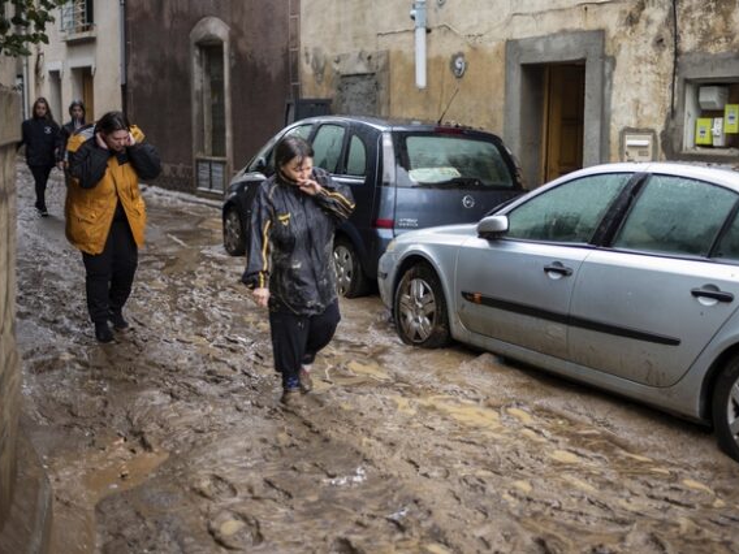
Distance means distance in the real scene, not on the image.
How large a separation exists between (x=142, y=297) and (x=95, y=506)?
4542 mm

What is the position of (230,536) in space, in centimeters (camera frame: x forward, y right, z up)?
(395, -54, -101)

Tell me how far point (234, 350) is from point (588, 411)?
2525 millimetres

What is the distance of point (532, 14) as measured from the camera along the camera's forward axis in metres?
10.8

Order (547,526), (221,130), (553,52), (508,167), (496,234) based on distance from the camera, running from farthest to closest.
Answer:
(221,130), (553,52), (508,167), (496,234), (547,526)

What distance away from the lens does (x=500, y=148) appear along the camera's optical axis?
28.8 ft

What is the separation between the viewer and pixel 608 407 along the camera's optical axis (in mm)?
5568

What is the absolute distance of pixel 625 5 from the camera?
9731mm

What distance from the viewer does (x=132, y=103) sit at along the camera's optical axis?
20553 mm

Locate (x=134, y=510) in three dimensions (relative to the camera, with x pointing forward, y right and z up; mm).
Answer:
(4269, -986, -980)

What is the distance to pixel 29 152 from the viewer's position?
14.5 metres

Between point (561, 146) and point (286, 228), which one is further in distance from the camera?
point (561, 146)

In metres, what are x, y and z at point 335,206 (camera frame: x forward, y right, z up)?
(5.50, -0.19, 0.38)

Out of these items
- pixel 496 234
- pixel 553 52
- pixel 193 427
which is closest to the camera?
pixel 193 427

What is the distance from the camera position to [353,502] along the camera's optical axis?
4.23 m

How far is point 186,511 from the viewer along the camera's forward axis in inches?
166

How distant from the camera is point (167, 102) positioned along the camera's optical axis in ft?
63.2

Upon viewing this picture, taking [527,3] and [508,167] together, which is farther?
[527,3]

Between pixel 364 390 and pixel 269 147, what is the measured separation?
16.0ft

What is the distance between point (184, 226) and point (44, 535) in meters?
10.8

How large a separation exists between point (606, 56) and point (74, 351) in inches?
235

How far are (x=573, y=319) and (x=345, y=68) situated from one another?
361 inches

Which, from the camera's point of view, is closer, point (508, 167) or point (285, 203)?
point (285, 203)
